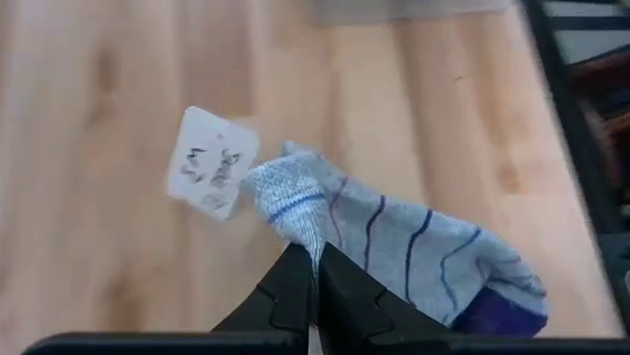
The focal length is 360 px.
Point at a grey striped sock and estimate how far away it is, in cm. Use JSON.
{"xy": [397, 260], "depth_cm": 14.2}
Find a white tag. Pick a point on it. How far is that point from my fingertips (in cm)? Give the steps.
Where the fingertips would meet: pixel (310, 265), depth ≈ 11.0 cm
White tag: pixel (209, 164), depth ≈ 19.4 cm
Ahead = object depth - fingertip depth = 19.4 - 11.0 = 8.4 cm
Right of the fingertips ≈ -4.6 cm
Down from the fingertips ≈ -4.0 cm
Total distance = √(ahead² + right² + down²) = √(8.4² + (-4.6)² + (-4.0)²) = 10.4 cm
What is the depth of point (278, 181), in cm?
11.1
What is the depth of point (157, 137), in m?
0.197
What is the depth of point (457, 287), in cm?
14.4
